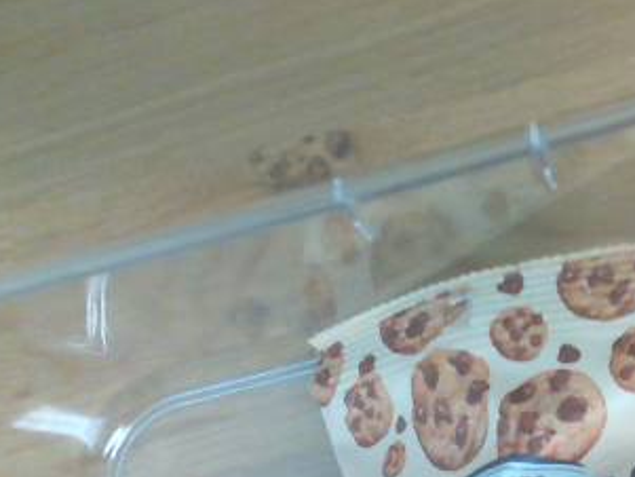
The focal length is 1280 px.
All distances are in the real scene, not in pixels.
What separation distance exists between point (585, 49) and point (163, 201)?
0.395ft

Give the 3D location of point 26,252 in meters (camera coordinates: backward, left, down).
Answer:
(-0.363, 0.079, 0.004)

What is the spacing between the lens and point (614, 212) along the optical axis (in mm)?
313

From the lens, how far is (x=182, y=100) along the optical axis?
35.9cm

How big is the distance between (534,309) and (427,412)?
0.112ft

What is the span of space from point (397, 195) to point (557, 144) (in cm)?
3.3

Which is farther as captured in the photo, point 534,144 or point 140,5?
point 140,5

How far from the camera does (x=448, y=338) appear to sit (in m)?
0.284

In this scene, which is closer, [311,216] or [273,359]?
[311,216]

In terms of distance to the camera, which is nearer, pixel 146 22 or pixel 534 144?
pixel 534 144

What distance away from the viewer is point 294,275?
33.6cm

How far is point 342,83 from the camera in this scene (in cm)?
34.5

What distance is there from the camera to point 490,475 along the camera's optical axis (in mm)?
264

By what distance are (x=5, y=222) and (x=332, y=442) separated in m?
0.121

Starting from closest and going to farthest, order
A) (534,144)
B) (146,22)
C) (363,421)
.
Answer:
(534,144) → (363,421) → (146,22)

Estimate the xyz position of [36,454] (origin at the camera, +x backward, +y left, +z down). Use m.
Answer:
(-0.349, 0.073, 0.057)

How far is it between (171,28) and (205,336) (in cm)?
8.8

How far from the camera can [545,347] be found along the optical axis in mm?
268

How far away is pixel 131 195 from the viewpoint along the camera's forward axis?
357 mm

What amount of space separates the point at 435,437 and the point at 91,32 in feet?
0.537

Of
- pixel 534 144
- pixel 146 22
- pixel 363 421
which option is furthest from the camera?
pixel 146 22

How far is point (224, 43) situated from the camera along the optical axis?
0.359 metres

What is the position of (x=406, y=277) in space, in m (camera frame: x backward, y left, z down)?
(-0.327, -0.023, 0.010)
